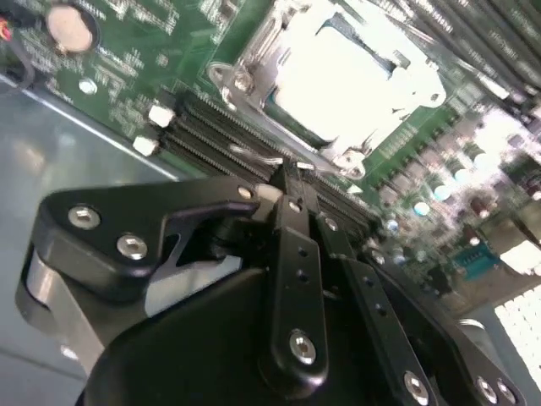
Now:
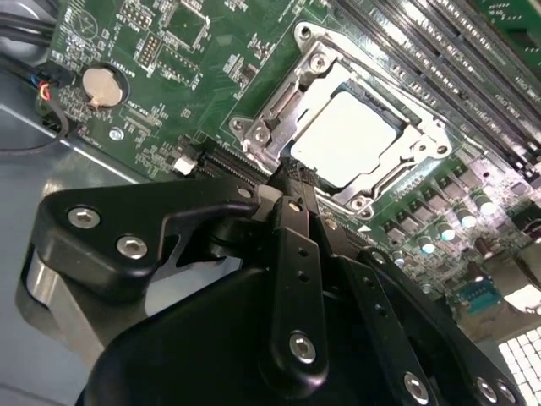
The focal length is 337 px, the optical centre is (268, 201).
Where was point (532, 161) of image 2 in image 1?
[530, 105]
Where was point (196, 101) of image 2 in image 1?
[173, 46]
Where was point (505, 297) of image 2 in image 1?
[502, 257]
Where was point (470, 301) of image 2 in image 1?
[466, 268]
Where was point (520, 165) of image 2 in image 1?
[516, 110]
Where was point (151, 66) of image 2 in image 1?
[123, 5]
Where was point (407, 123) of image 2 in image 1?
[398, 66]
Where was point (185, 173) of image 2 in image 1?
[163, 126]
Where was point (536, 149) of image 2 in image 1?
[536, 93]
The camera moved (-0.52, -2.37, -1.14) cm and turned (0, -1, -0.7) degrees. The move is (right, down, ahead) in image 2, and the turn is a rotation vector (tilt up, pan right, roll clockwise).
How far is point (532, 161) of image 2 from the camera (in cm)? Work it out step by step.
Match in image 1: (530, 105)
Lens distortion: small
With the camera's turn undone = (530, 105) rotated by (0, 1, 0.7) degrees = (541, 107)
Shift in y = 107 - 161 = -54 px
Pixels from centre = 107 - 201 = -94 px
Depth = (focal length * move down - pixels from centre * move ahead) / shift = (337 * (-2.37) - (-94) * (-1.14)) / (-54) = (-798.69 - 107.16) / (-54) = -905.85 / (-54) = 16.8 cm
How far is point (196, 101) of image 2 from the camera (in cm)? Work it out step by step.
Match in image 1: (173, 46)
Lens distortion: small
With the camera's turn undone = (173, 46) rotated by (0, 1, 0.7) degrees = (181, 46)
Shift in y = 46 - 101 = -55 px
Pixels from centre = 46 - 201 = -155 px
Depth = (focal length * move down - pixels from centre * move ahead) / shift = (337 * (-2.37) - (-155) * (-1.14)) / (-55) = (-798.69 - 176.7) / (-55) = -975.39 / (-55) = 17.7 cm
